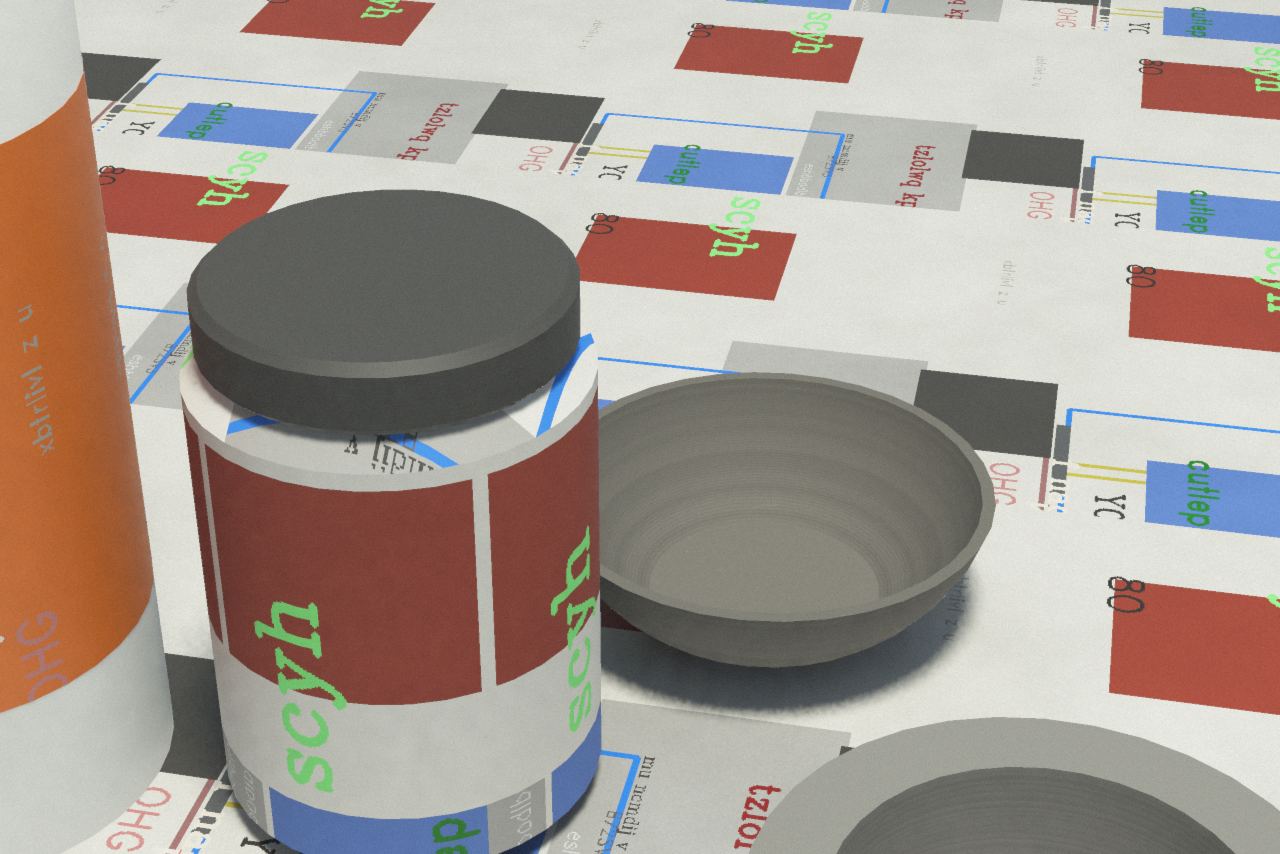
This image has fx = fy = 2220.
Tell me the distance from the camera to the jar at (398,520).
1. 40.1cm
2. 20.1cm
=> 1
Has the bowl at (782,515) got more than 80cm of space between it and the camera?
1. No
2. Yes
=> 1
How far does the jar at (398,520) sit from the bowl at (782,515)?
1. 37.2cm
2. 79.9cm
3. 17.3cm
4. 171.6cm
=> 3
